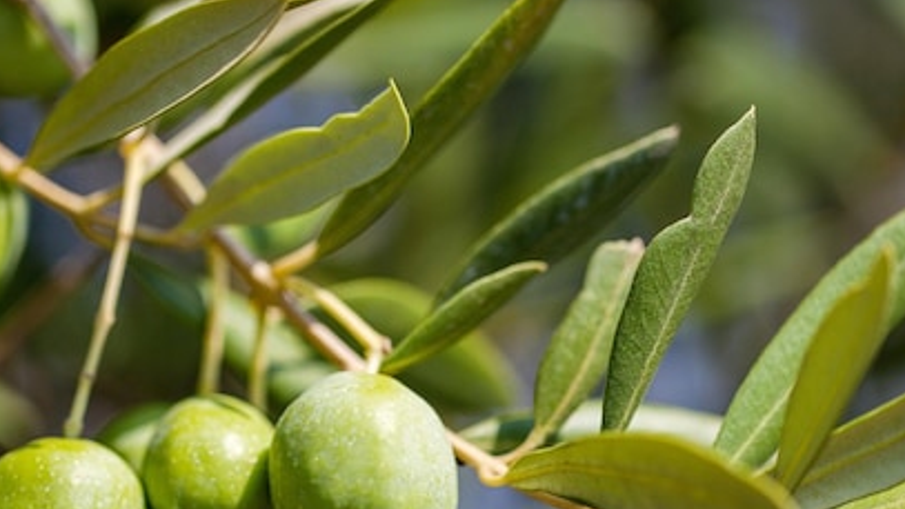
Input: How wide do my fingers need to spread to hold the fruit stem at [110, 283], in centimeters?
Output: It measures about 0.2cm.
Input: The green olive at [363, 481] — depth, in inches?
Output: 8.5in, roughly.
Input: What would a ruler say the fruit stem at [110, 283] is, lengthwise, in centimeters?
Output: It's about 3.5cm long.
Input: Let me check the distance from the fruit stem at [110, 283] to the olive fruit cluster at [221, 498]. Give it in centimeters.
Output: Looks like 3.1cm.
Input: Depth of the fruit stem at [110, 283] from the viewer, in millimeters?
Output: 246mm.
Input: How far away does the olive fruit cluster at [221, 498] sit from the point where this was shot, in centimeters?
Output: Its depth is about 23.0cm.
